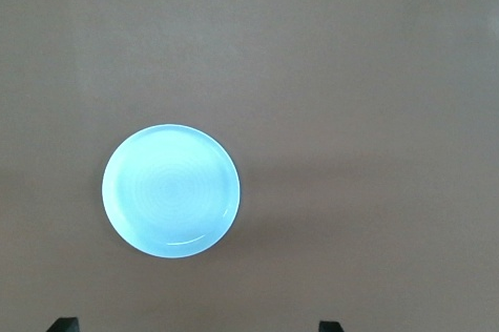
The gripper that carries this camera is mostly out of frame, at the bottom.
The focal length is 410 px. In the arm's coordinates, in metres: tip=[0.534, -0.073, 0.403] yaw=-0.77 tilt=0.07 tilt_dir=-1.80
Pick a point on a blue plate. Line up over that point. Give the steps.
Blue plate: at (171, 190)
Where the gripper would land: (208, 175)
Gap right in the image ≈ -0.052 m
Gap up in the image ≈ -0.020 m
Image right, in the arm's axes = (cos(yaw), sin(yaw)) = (cos(-0.77), sin(-0.77)) = (0.718, -0.696)
Image up, in the arm's axes = (-sin(yaw), cos(yaw)) = (0.696, 0.718)
Move = gap right · image right + gap up · image up = -0.052 · (0.718, -0.696) + (-0.020) · (0.696, 0.718) = (-0.051, 0.022) m
New position = tip + move = (0.534, -0.073) + (-0.051, 0.022) = (0.483, -0.051) m
Length of the move = √((-0.051)² + 0.022²) = 0.056 m
Lined up before the move (within 0.02 m)? 0.056 ≥ 0.02, so no
